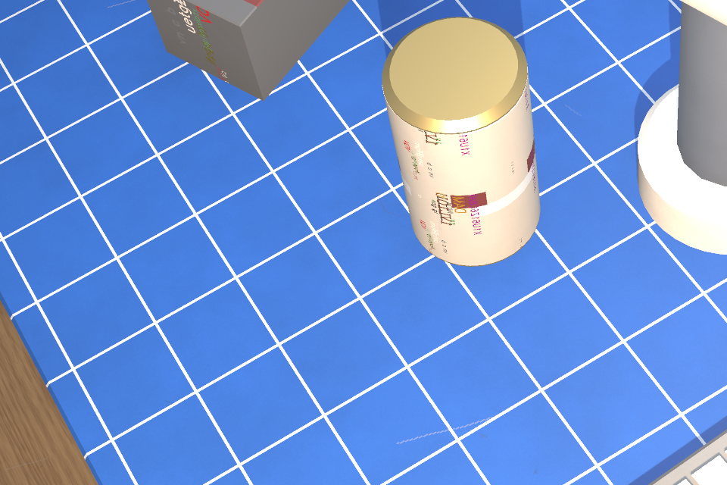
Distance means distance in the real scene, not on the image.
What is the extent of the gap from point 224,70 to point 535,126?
0.566ft

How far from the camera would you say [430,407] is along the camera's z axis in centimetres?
78.8

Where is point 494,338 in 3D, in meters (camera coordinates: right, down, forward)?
(0.064, 0.047, 0.803)

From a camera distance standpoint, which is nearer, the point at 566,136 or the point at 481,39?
the point at 481,39

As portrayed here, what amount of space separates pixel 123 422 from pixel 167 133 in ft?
0.57

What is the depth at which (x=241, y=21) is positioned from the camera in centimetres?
84.7

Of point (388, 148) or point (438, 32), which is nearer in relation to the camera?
point (438, 32)

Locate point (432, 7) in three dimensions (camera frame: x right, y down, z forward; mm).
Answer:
(38, -131, 919)

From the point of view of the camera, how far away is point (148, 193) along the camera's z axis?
878 millimetres

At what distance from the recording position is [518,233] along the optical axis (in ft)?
2.66

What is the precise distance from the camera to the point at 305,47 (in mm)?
911

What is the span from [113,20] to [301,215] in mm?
183

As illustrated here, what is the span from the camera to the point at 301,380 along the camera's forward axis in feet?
2.64

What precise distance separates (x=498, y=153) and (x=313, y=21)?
0.20 meters

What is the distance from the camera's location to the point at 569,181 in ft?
2.77

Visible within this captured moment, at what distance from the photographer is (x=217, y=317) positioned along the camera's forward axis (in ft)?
2.73

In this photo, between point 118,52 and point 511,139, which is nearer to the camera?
point 511,139
